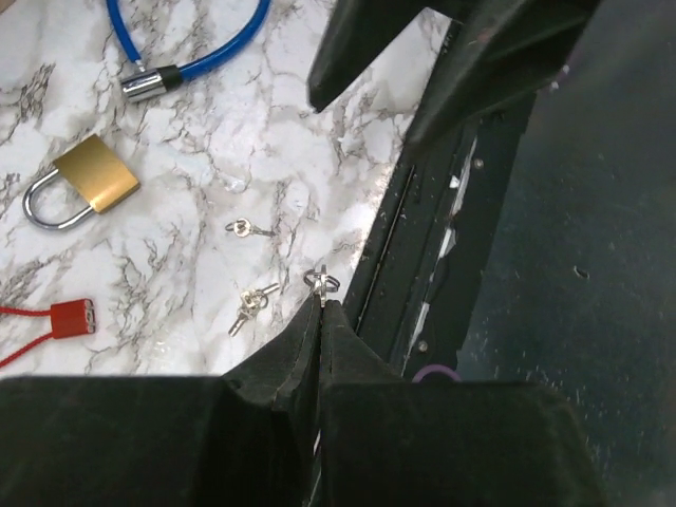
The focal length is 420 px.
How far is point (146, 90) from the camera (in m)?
0.426
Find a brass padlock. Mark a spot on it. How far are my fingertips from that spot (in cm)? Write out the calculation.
Where the fingertips would meet: pixel (323, 310), depth ≈ 14.9 cm
Brass padlock: pixel (99, 176), depth ≈ 40.4 cm
Forward = object depth - fingertip depth = 40.4 - 14.9 = 25.5 cm
Right of the fingertips ≈ -23.1 cm
Down from the fingertips ≈ -9.9 cm
Distance = √(forward² + right² + down²) = √(25.5² + (-23.1)² + (-9.9)²) = 35.8 cm
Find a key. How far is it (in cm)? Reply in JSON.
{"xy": [243, 227], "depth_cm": 44.6}
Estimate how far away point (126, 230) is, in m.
0.418
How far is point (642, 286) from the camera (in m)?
0.557
